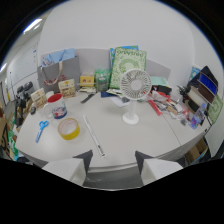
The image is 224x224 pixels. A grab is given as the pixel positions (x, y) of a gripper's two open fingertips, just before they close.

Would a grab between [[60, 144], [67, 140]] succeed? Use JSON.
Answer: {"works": false, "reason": "finger_hits_object"}

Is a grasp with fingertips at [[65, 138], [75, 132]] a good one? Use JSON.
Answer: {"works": false, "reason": "too_narrow"}

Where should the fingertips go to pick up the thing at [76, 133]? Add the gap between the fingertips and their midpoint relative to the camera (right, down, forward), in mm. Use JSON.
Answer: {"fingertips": [[57, 135], [64, 132]], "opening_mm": 30, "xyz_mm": [-195, 81, 285]}

